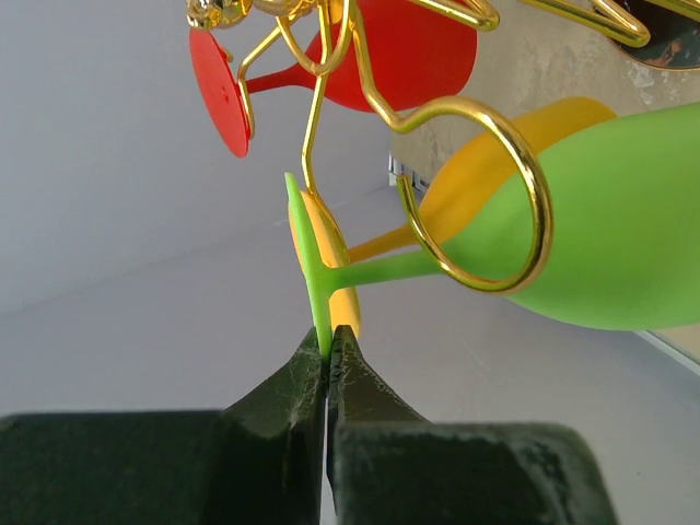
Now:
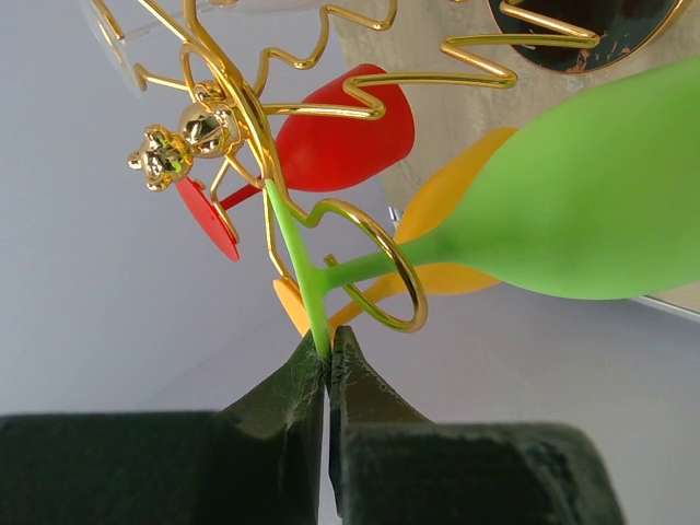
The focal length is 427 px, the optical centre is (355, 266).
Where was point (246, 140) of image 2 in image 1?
[319, 6]
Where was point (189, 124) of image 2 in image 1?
out of view
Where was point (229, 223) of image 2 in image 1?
[249, 111]
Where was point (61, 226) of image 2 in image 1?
[27, 63]
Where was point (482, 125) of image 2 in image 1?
[525, 96]
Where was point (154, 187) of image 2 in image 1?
[195, 23]
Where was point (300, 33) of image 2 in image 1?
out of view
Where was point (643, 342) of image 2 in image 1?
[605, 357]
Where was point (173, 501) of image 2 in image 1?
on the gripper
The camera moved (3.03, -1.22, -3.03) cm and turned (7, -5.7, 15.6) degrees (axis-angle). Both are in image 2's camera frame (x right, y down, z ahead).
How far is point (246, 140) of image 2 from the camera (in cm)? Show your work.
Match in image 1: (319, 6)
Lens distortion: small
Without the rotation = (319, 6) rotated by (-7, 5.7, -15.6) degrees = (305, 87)
Shift in x = 305 - 246 = 59 px
Pixels from centre = 305 - 355 = -50 px
Depth = (focal length × move right - pixels from centre × move ahead) / shift = (427 × 3.03 - (-50) × (-3.03)) / 59 = (1293.81 - 151.5) / 59 = 1142.31 / 59 = 19.4 cm
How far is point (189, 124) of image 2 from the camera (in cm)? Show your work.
Match in image 1: out of view, so can't triangulate
Depth by eye ≈ 18.0 cm
